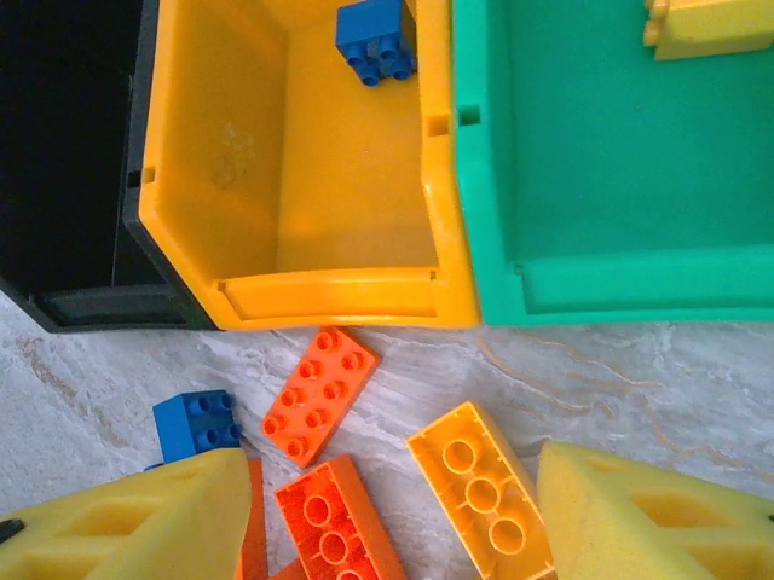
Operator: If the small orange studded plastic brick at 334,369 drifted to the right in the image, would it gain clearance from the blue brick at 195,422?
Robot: yes
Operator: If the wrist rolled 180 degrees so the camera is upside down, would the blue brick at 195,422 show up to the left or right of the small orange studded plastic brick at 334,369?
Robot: right
